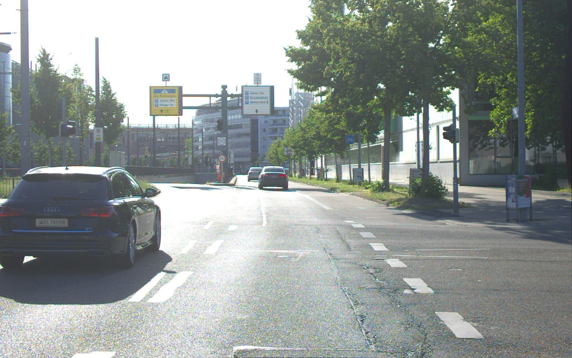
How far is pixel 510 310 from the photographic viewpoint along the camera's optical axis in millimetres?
10733

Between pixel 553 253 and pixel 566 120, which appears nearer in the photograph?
pixel 553 253

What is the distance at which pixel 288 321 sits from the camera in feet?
32.4

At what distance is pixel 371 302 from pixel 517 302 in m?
1.65

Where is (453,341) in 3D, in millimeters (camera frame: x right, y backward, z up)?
(1478, -8904, -1439)

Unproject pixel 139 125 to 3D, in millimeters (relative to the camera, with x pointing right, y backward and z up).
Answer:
(-9110, -64342, 3116)

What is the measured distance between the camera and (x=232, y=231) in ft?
72.7

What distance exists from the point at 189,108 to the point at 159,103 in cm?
234

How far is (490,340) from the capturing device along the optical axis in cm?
895

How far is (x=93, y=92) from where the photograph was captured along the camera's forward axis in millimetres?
58580

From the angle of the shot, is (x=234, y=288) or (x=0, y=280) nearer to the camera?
(x=234, y=288)

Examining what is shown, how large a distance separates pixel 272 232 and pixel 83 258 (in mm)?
9559

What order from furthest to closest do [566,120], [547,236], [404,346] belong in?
[566,120] > [547,236] > [404,346]

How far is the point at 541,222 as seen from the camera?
1036 inches

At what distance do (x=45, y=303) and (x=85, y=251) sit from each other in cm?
206

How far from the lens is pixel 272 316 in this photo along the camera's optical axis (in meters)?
10.2

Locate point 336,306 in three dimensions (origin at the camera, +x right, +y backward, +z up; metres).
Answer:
(0.55, -10.81, -1.38)

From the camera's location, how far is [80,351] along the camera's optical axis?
8206mm

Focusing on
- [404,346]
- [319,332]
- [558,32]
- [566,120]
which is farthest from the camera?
[566,120]

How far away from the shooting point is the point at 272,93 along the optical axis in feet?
261

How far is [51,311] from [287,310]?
241 cm

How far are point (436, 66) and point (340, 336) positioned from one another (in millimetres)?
27310

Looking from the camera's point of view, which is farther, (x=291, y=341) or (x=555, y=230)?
(x=555, y=230)
